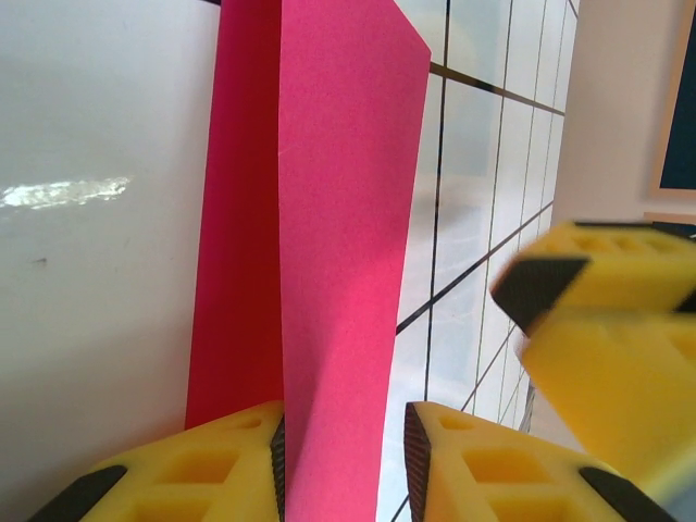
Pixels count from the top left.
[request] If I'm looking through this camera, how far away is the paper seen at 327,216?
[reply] 11.2 cm
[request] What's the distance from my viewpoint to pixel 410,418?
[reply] 8.9 cm
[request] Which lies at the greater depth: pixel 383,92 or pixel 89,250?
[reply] pixel 383,92
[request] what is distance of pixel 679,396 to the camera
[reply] 8.1 cm
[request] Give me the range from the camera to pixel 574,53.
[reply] 53.1 cm
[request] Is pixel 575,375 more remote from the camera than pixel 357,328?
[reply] no
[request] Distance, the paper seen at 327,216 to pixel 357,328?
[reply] 3.9 cm
